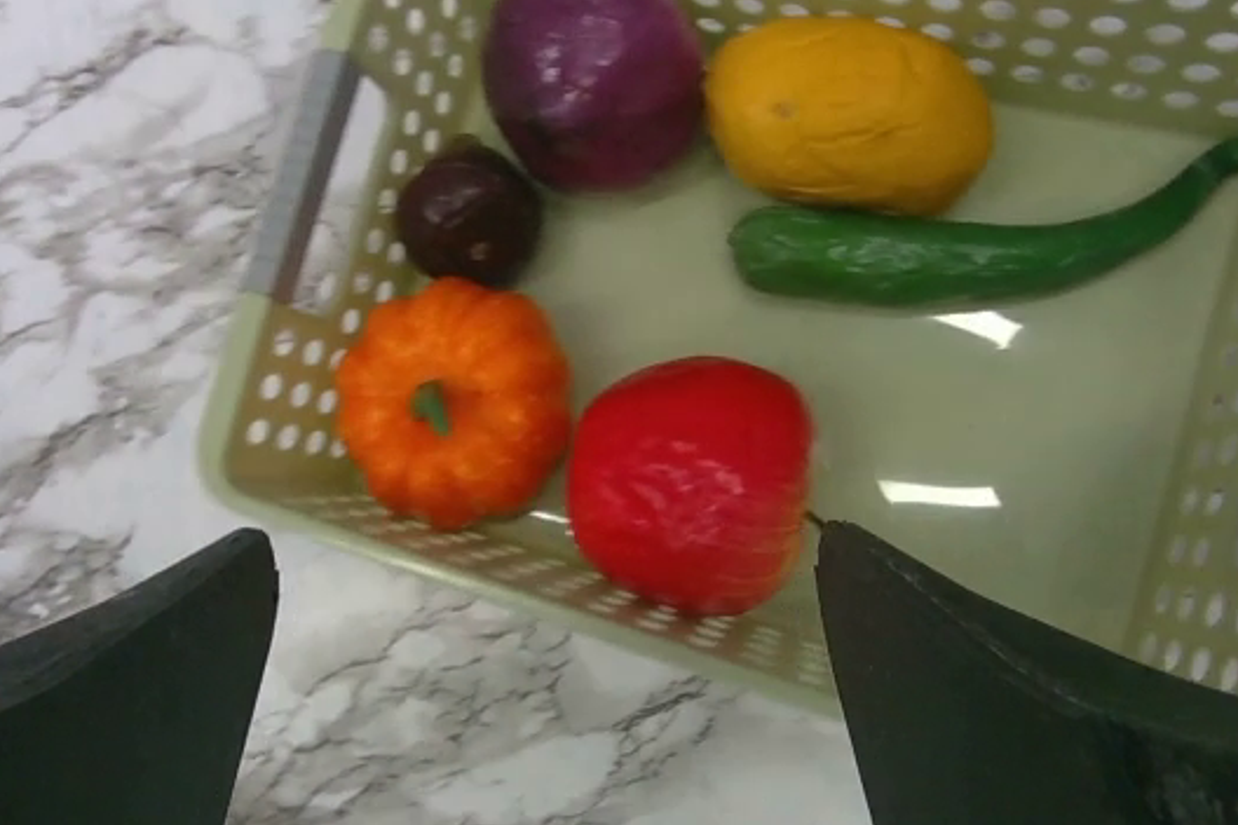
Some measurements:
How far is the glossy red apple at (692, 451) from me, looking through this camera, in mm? Estimated at 253 mm.
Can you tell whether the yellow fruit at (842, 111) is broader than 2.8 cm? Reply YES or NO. YES
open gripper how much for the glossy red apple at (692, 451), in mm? 68 mm, roughly.
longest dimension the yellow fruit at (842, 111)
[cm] around 8.5 cm
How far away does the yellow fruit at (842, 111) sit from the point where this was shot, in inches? I'd estimate 10.4 in.
